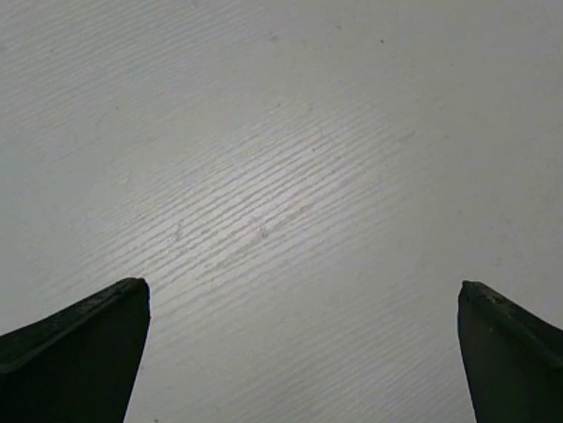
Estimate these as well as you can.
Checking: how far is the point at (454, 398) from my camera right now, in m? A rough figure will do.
I'd say 0.30 metres.
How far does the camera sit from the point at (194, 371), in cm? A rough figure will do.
The point at (194, 371) sits about 30 centimetres away.
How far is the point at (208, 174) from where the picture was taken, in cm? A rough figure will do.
It's roughly 33 centimetres from the lens.
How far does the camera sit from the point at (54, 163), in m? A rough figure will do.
The camera is 0.33 metres from the point at (54, 163).
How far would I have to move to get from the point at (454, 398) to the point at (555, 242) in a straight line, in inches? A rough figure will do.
Around 4 inches, point to point.
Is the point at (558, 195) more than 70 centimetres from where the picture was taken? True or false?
false
